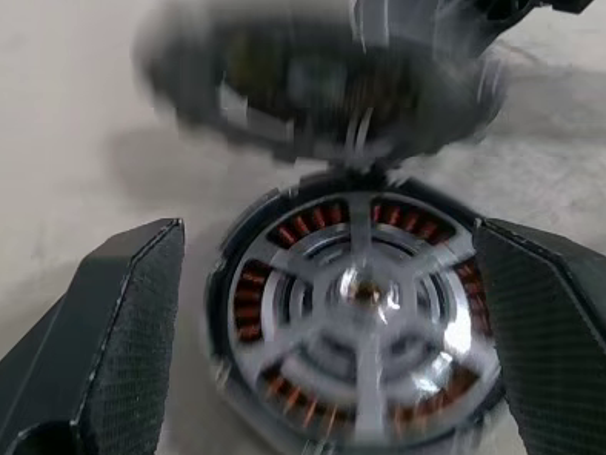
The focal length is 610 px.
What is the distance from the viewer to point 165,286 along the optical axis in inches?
3.69

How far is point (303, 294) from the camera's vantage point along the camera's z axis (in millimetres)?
161

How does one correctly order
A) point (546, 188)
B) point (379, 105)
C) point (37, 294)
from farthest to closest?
point (546, 188)
point (37, 294)
point (379, 105)

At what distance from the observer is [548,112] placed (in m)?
0.268

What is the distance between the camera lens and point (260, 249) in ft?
0.545

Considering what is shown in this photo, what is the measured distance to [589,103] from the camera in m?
0.273

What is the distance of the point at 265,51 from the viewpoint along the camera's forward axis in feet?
0.437

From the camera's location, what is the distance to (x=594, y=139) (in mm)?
256

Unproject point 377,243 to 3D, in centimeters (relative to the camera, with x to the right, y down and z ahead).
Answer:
(2.0, 0.4, 16.7)

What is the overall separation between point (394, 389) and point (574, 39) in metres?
0.244

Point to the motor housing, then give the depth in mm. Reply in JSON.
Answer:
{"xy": [351, 343], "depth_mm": 154}

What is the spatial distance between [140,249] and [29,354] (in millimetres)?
22

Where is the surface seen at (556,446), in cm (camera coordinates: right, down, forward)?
(3.2, 2.8, 8.0)

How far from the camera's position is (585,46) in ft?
1.010

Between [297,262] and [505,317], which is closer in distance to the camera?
[505,317]

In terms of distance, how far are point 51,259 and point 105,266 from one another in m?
0.140

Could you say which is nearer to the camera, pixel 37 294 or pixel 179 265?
pixel 179 265

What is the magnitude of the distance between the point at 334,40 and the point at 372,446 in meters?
0.093
